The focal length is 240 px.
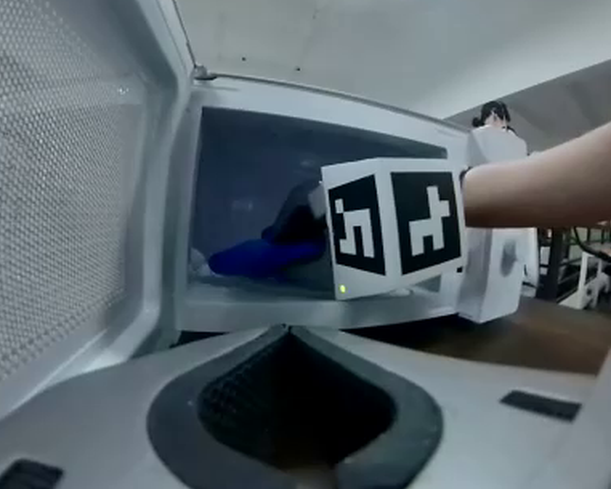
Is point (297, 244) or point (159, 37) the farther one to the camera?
point (297, 244)

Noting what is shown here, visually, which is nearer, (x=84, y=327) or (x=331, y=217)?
(x=84, y=327)

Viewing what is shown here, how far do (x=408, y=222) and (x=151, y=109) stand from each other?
16.3 centimetres

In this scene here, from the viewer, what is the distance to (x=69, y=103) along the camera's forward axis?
0.172 feet

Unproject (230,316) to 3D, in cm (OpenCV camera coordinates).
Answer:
(-6.7, 6.7, 21.3)

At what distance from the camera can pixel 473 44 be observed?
184.1 centimetres

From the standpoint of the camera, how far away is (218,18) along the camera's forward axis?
8.119 feet

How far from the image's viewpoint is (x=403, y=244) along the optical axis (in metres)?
0.116

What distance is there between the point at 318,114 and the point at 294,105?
2.5cm

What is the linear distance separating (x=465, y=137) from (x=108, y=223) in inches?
14.64

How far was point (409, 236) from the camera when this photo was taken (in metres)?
0.118

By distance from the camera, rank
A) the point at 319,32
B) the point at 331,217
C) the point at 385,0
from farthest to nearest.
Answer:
the point at 319,32
the point at 385,0
the point at 331,217

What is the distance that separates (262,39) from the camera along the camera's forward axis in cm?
298.4

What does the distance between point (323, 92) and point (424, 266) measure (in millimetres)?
187

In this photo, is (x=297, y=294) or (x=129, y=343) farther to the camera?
(x=297, y=294)

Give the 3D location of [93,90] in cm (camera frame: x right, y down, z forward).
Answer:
(-8.5, -5.9, 6.3)

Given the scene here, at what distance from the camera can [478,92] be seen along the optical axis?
2.009 metres

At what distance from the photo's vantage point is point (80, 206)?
0.074 metres

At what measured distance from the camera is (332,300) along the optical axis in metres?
0.244

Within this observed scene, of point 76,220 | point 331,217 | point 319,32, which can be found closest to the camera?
point 76,220

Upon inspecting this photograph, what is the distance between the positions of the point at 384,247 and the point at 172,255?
0.161 meters

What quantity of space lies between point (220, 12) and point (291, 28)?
3.568ft

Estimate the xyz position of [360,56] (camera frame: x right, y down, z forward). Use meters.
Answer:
(0.972, -3.075, 3.261)
